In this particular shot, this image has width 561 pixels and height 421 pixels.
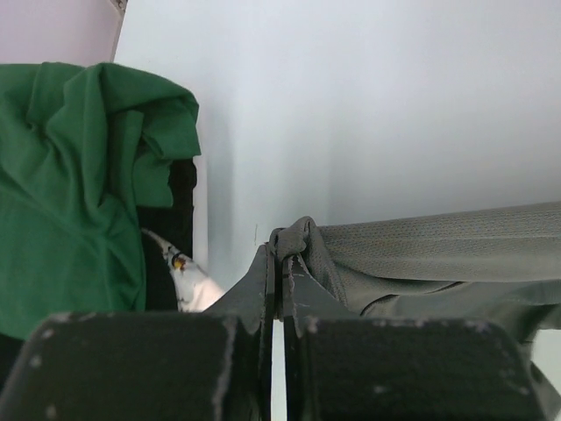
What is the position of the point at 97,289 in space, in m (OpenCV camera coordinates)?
(-0.138, 0.057, 0.253)

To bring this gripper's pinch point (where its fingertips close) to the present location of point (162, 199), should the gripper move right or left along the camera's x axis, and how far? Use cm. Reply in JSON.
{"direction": "left", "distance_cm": 8.9}

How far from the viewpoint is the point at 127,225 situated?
24.8 centimetres

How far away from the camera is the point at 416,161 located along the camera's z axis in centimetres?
39.0

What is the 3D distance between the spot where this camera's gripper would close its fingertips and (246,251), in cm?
25.7

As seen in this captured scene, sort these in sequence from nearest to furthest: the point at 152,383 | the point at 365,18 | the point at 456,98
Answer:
1. the point at 152,383
2. the point at 456,98
3. the point at 365,18

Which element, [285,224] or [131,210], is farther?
[285,224]

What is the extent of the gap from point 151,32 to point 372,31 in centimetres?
31.5

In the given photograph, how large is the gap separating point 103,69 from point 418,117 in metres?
0.33

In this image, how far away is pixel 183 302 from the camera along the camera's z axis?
28.0 centimetres

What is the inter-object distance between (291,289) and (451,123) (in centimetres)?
37.5

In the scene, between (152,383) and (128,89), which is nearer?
(152,383)

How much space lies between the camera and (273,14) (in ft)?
1.53

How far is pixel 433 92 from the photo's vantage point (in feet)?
1.32

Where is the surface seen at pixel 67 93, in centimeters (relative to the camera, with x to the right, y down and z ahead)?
(-15.4, -8.6, 24.3)

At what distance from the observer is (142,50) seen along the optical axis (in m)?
0.49

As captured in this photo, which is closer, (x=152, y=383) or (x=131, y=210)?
(x=152, y=383)

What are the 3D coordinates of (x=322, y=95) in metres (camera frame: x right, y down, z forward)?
(0.048, -0.147, 0.427)

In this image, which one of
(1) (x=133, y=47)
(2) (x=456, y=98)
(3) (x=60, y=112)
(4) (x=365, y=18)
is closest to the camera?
(3) (x=60, y=112)

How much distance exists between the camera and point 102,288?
9.88 inches

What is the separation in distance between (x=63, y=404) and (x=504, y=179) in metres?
0.43

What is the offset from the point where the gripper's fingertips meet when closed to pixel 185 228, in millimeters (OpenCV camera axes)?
(-86, -4, 158)

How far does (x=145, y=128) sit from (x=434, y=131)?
0.31 meters

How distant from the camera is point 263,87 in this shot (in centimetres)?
44.3

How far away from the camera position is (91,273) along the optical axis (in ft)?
0.85

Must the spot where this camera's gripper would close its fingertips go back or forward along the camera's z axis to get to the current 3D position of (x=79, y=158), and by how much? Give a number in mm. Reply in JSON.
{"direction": "forward", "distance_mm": 90}
